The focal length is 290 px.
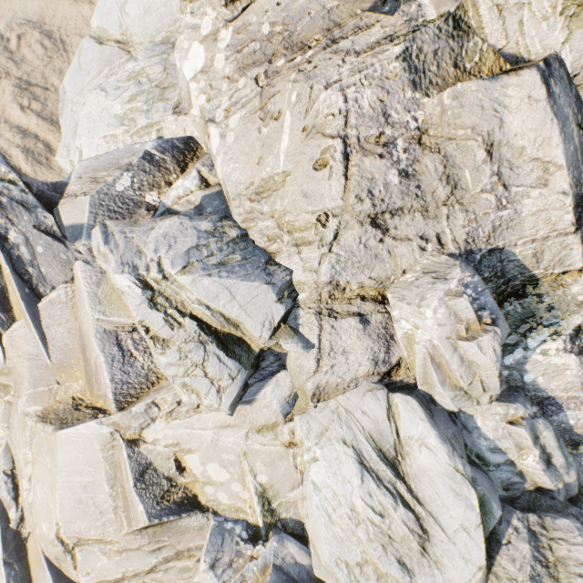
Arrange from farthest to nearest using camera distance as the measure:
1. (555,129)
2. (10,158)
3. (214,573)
(10,158), (214,573), (555,129)

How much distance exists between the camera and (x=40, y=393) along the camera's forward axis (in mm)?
9969

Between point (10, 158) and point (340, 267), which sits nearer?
point (340, 267)

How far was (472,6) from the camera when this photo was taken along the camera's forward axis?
23.8ft

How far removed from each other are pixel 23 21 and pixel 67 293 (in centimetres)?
2588

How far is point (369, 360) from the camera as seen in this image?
8.57 metres

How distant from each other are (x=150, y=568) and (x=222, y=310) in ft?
32.0

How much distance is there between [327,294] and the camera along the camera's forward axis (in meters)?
8.53

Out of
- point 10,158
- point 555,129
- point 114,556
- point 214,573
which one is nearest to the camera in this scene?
point 555,129

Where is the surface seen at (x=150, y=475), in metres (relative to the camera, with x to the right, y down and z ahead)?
(-4.63, 6.04, 9.59)

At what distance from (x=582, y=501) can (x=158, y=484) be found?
1344 cm

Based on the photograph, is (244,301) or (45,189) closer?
(244,301)

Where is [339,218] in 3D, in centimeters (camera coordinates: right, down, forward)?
(132, -202, 804)

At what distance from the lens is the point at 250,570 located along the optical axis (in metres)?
9.24

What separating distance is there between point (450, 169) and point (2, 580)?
1996cm

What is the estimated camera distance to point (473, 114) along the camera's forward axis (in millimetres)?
7465

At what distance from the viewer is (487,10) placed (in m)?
7.17

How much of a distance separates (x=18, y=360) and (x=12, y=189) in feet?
18.4

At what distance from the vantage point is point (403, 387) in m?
8.91

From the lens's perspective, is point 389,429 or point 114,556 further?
point 114,556

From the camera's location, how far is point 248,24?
8469 millimetres

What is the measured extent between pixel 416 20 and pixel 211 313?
9455mm

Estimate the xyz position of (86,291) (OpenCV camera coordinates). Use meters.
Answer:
(-6.59, -0.01, 9.40)
